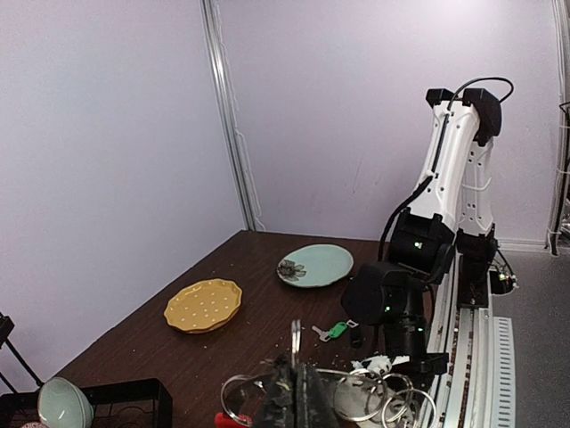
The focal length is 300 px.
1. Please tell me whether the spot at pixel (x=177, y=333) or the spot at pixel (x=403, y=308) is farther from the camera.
The spot at pixel (x=177, y=333)
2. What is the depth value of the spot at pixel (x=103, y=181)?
24.8 inches
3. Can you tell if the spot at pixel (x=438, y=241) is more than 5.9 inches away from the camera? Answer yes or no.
Yes
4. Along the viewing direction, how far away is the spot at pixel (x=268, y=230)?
44.5 inches
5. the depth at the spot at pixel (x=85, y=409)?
13.0 inches
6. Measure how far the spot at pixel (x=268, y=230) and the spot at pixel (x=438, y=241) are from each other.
32.8 inches
